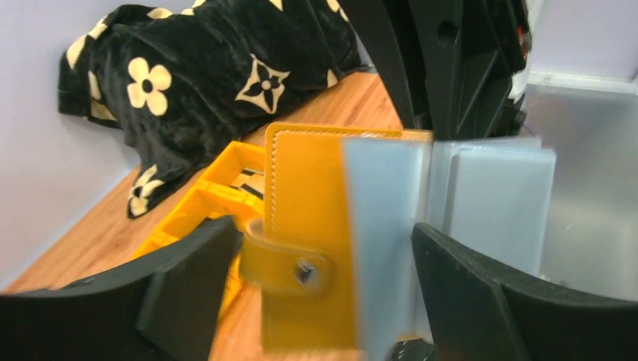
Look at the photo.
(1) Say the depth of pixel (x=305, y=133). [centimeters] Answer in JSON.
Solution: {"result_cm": 12.8}
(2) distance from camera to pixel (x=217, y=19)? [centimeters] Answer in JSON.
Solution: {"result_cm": 68.3}
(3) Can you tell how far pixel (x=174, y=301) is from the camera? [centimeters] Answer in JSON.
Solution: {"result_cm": 8.9}
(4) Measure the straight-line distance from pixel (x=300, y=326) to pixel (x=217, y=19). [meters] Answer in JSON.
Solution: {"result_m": 0.715}
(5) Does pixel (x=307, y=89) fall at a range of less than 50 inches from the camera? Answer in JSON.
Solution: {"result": true}
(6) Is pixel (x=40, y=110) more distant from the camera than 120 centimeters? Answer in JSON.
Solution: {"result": false}
